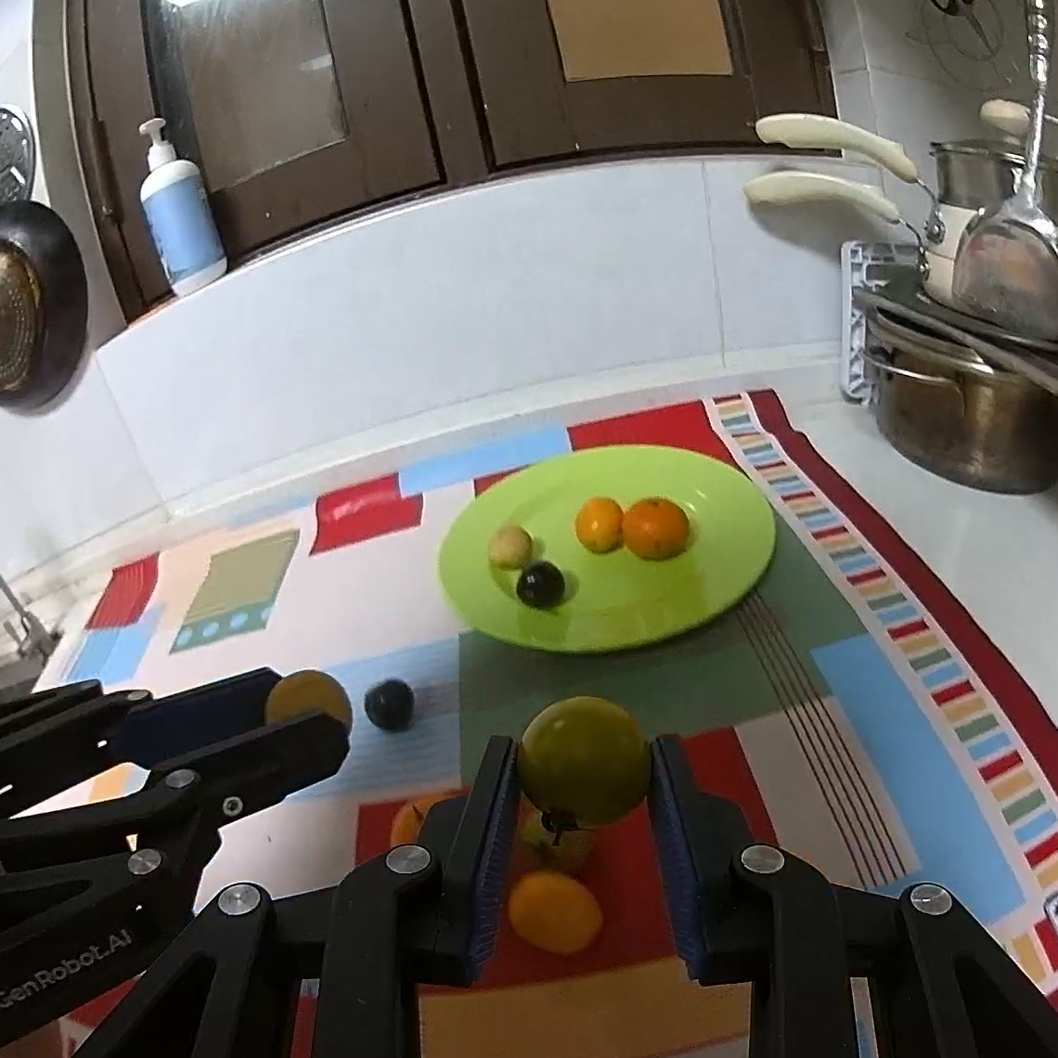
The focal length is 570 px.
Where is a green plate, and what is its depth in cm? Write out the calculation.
Location: (623, 601)
Edges: (439, 570), (774, 528)
Apparent size = √((774 - 439)² + (570 - 528)²) = 338 px
True size ≈ 21.5 cm
Depth = focal length · true size / apparent size = 570 · 21.5 / 338 = 36.3 cm
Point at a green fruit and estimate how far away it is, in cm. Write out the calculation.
Location: (582, 756)
Edges: (517, 762), (650, 762)
Apparent size = 650 - 517 = 133 px
True size ≈ 2.6 cm
Depth = focal length · true size / apparent size = 570 · 2.6 / 133 = 11.1 cm
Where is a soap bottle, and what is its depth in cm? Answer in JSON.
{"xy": [174, 199], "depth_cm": 30.6}
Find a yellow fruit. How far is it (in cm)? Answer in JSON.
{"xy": [551, 908], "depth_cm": 18.3}
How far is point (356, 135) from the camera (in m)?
0.36
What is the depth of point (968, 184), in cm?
26.8
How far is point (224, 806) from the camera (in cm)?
10.0
